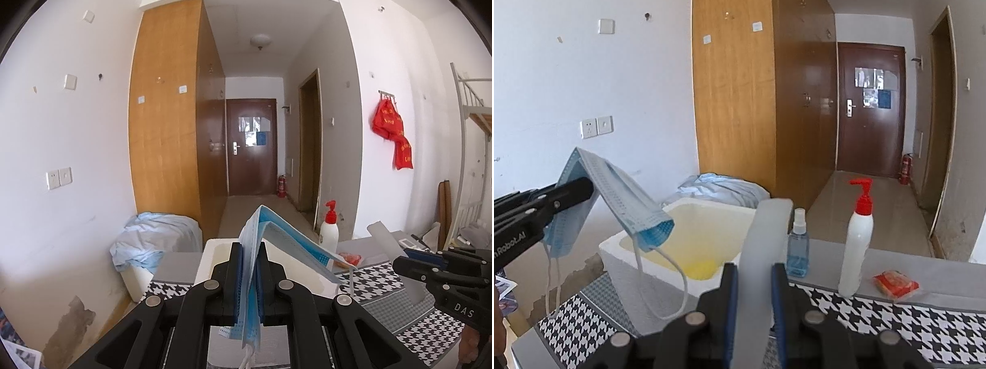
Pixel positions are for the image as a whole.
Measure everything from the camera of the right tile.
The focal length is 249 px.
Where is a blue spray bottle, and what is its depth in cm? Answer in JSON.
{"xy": [798, 251], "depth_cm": 43.2}
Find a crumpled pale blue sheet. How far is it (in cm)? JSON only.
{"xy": [721, 184], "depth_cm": 157.2}
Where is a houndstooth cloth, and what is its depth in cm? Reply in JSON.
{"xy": [895, 319], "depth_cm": 31.8}
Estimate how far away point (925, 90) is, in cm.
223.2
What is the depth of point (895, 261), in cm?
45.3
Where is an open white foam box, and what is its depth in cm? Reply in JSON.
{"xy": [624, 255], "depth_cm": 23.9}
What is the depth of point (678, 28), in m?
1.243
